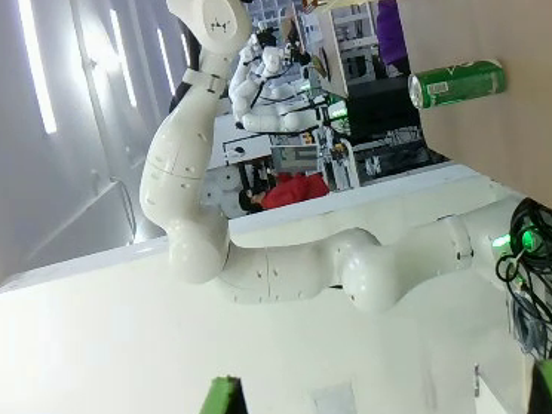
Q1. how wide the green can located at 444,86 is in metres? Number only.
A1. 0.052

Q2. depth of the green can located at 444,86
(in metres) Number only.
A2. 0.710

